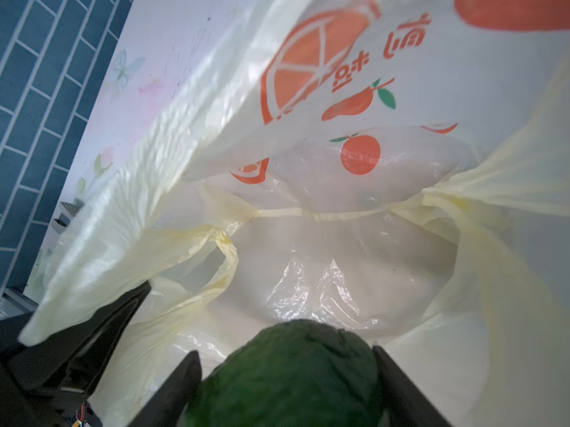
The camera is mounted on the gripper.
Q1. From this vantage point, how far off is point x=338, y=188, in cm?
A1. 30 cm

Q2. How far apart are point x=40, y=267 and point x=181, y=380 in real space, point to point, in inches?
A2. 26 in

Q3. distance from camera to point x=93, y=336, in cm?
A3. 15 cm

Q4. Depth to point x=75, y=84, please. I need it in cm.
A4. 55 cm

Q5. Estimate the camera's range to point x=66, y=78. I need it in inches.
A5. 21 in

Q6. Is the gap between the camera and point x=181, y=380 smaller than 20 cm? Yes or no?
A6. yes

